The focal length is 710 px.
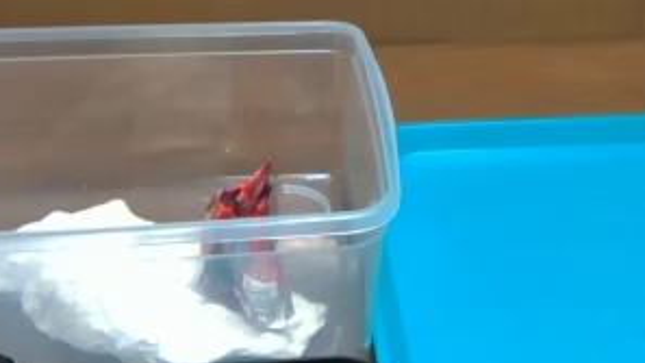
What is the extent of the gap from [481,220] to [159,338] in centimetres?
20.1

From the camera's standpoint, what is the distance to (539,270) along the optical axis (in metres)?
0.367

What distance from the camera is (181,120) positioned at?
1.365 ft

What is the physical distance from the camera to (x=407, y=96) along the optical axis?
0.538 meters

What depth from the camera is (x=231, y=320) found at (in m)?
0.276

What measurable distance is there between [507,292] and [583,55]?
1.077 feet

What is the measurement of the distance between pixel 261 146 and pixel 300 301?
17.0 centimetres

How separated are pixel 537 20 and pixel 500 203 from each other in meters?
0.269

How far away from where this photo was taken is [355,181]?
0.375 metres

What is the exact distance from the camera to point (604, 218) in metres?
0.402

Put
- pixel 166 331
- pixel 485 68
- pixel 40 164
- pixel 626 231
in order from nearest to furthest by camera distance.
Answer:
1. pixel 166 331
2. pixel 626 231
3. pixel 40 164
4. pixel 485 68

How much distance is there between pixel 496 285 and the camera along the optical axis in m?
0.358

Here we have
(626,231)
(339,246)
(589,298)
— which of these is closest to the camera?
(339,246)

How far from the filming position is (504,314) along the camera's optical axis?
0.342 metres

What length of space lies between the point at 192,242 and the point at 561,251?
0.719 feet

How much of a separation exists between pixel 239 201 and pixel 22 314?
0.134 metres

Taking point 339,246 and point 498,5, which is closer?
point 339,246

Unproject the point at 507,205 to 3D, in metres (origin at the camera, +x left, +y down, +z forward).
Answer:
(-0.110, 0.014, 0.414)

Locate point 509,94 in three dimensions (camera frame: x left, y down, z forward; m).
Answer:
(-0.146, -0.068, 0.539)

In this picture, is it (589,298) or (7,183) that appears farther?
(7,183)

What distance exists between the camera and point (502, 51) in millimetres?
607

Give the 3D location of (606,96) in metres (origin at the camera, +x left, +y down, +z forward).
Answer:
(-0.222, -0.066, 0.534)

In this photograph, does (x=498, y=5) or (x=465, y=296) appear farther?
(x=498, y=5)
